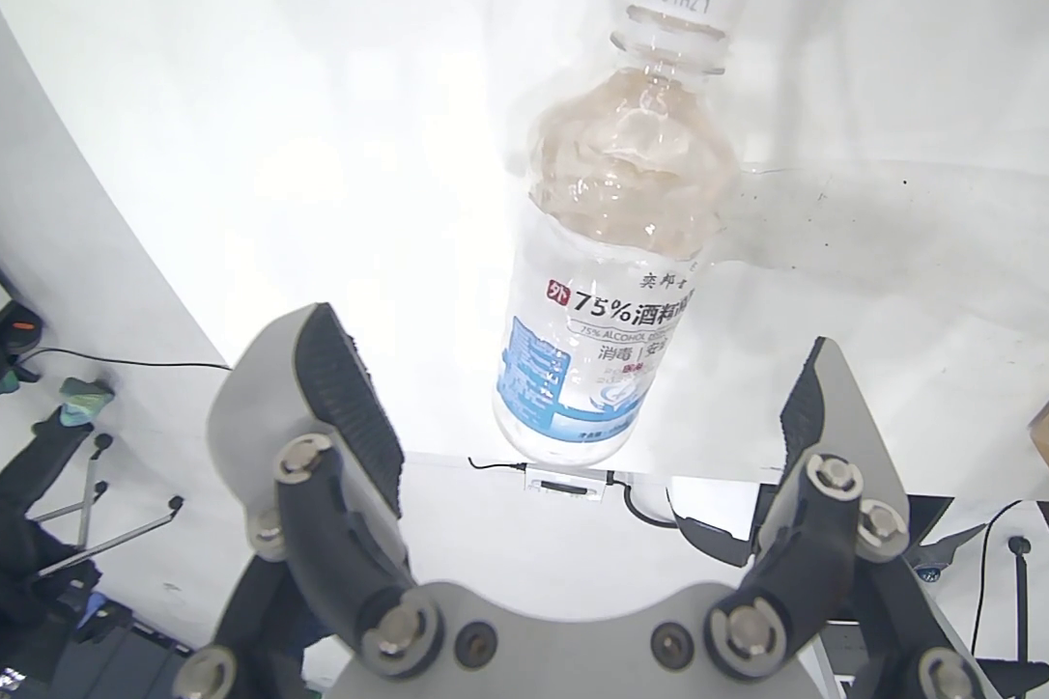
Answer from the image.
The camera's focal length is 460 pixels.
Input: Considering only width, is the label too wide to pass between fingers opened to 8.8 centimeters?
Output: no
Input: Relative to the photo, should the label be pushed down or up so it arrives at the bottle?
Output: up
